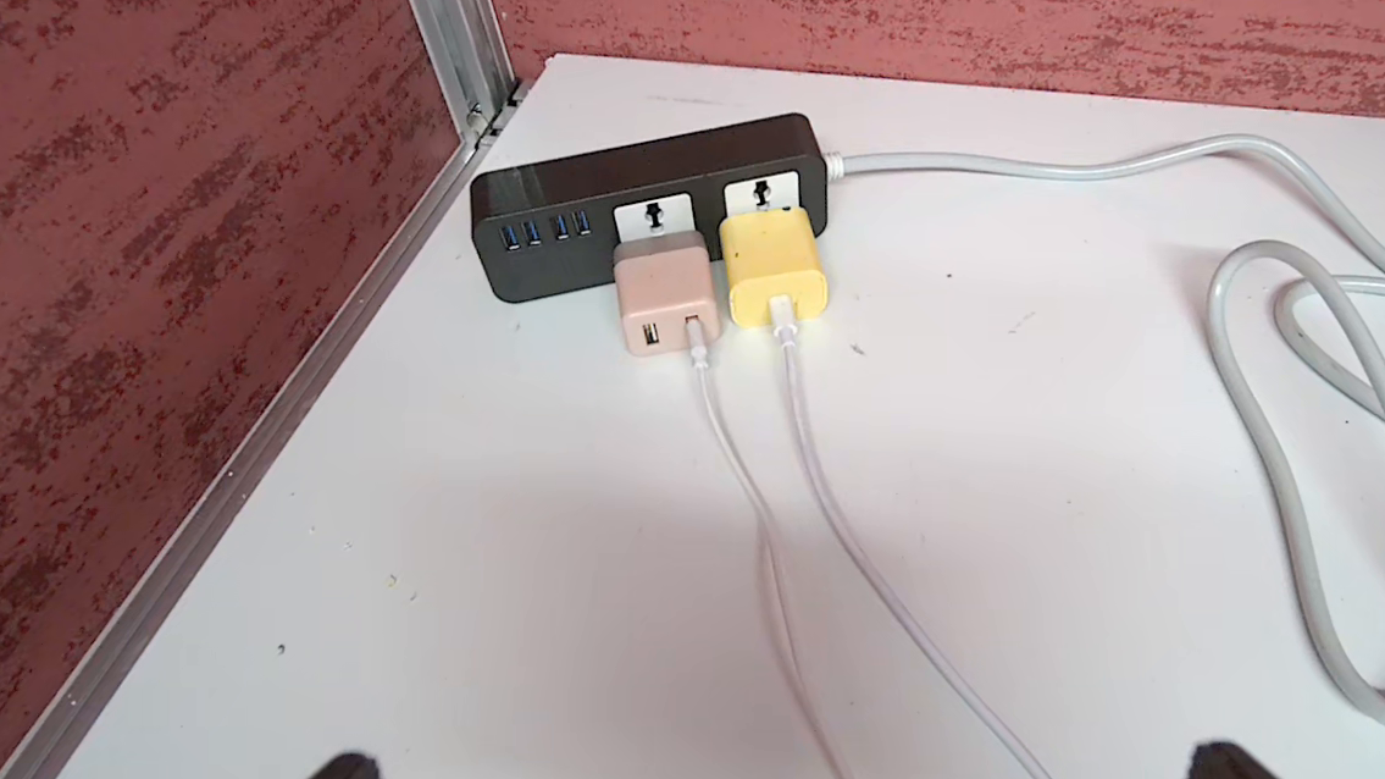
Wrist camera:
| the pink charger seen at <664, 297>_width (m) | 0.04 |
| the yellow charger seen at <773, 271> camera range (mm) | 347 |
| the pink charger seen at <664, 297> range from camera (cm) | 34 |
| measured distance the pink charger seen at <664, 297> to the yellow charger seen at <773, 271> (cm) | 5 |
